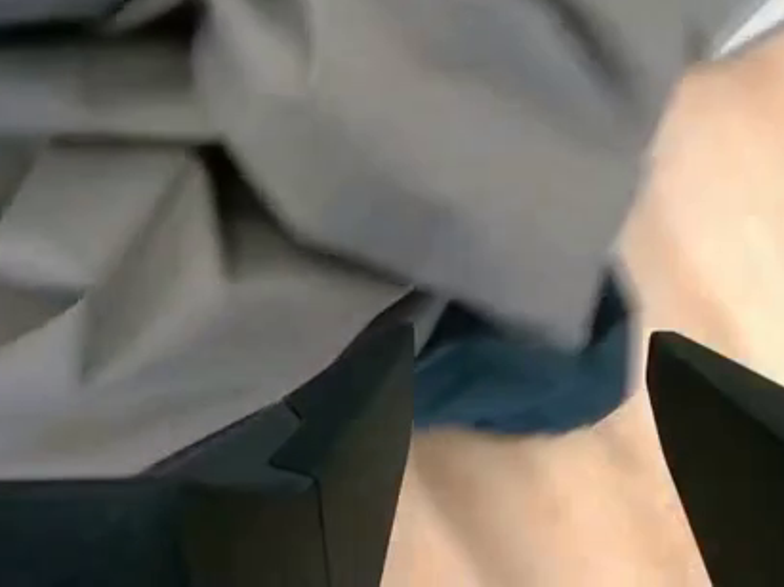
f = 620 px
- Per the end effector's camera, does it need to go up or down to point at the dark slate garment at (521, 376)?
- Down.
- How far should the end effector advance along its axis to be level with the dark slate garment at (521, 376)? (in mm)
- 85 millimetres.
